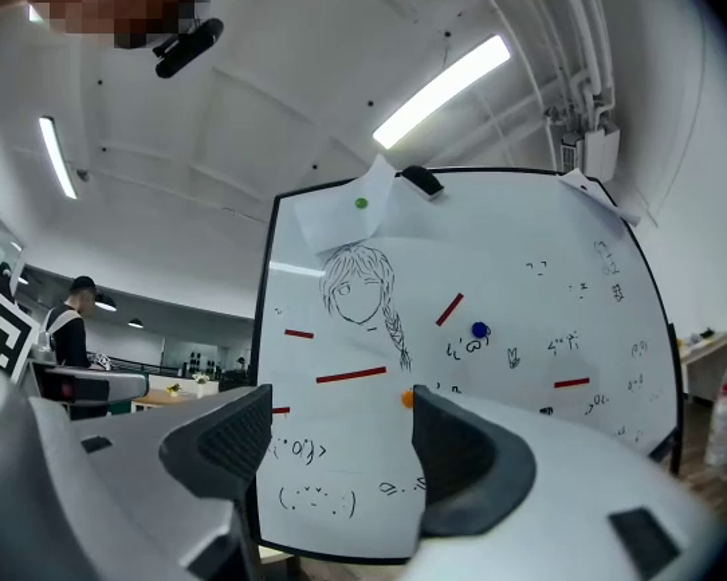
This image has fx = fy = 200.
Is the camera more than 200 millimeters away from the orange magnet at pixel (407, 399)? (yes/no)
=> Yes.
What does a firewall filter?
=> Network traffic
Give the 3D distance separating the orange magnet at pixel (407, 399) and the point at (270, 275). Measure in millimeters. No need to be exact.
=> ~387 millimeters.
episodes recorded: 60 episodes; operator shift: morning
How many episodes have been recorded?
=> 60 episodes have been recorded.
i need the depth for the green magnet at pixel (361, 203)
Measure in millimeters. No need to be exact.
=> ~489 millimeters.
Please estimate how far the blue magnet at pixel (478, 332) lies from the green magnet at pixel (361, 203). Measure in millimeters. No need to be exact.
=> ~391 millimeters.
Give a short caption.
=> Gripper facing a doodled whiteboard
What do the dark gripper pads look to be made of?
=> Rubber or plastic
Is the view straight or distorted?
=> Distorted, like a wide-angle lens
